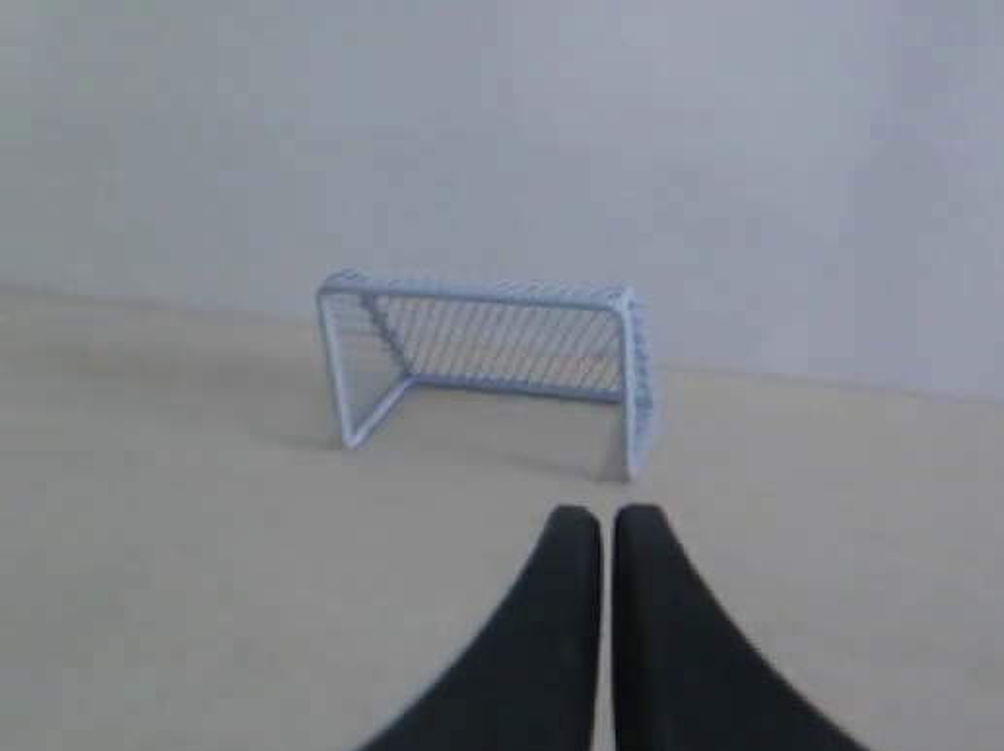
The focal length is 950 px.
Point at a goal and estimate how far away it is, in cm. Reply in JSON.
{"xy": [496, 365], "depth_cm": 75.6}
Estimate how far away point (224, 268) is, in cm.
83.6
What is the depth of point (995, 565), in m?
0.538
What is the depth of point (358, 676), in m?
0.483
